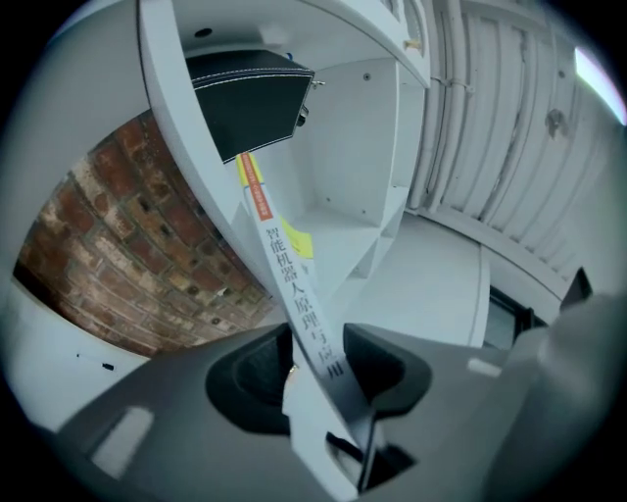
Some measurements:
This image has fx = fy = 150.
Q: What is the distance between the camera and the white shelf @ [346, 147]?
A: 30.8 centimetres
